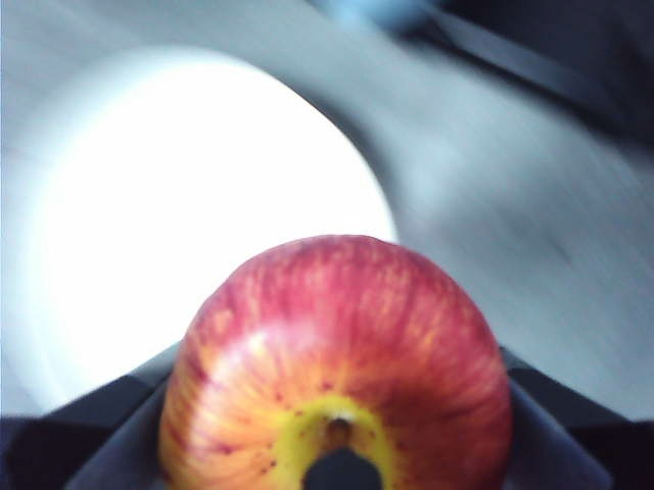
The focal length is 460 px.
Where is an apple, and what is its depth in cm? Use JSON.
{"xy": [337, 342], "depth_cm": 7.1}
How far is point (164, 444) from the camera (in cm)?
8.1
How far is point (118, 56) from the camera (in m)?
0.277
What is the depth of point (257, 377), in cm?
7.2
